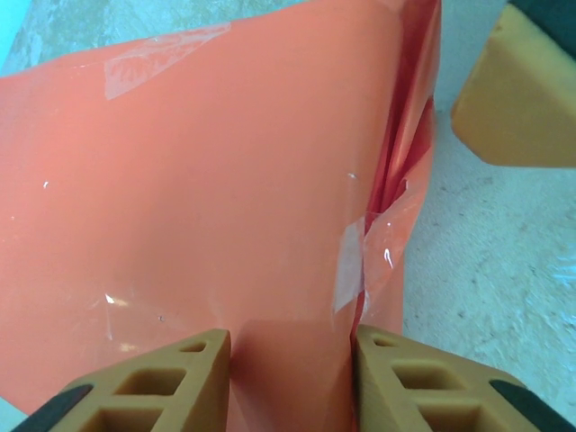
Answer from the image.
What's the distance from my viewpoint to the paper at <181, 199>? Give it in cm. Roughly is fine. Reply in plain English.
Answer: From where the picture was taken, the paper at <181, 199> is about 11 centimeters away.
ok so the spot at pixel <247, 135> and the spot at pixel <346, 390>, which one is further away from the camera in this shot
Reply in plain English.
Answer: Depth comparison of the spot at pixel <247, 135> and the spot at pixel <346, 390>: the farther is the spot at pixel <247, 135>.
Can you measure the paper at <181, 199> to the spot at pixel <215, 60>? Give it in cm. Roughly is fine. Reply in plain English.
Answer: A straight line from the paper at <181, 199> to the spot at pixel <215, 60> would be 5 centimeters long.
Quick sanity check: the spot at pixel <72, 81> more than 9 centimeters out from the camera?
Answer: yes
which is deeper the spot at pixel <85, 256> or the spot at pixel <189, 276>
Reply in plain English.
Answer: Depth comparison of the spot at pixel <85, 256> and the spot at pixel <189, 276>: the farther is the spot at pixel <85, 256>.
Does the spot at pixel <215, 60> sit beyond the 8 centimeters mark from the camera?
Answer: yes
Camera distance of the spot at pixel <385, 70>? Give it in cm. Roughly is fine. Reply in plain English.
Answer: The camera sees the spot at pixel <385, 70> at a depth of 9 centimeters.
What's the length of the vector from the spot at pixel <85, 256> to the spot at pixel <385, 70>? Give it in cm. Roughly is fine. Reply in plain English.
Answer: The spot at pixel <385, 70> lies at a distance from the spot at pixel <85, 256> of about 12 centimeters.
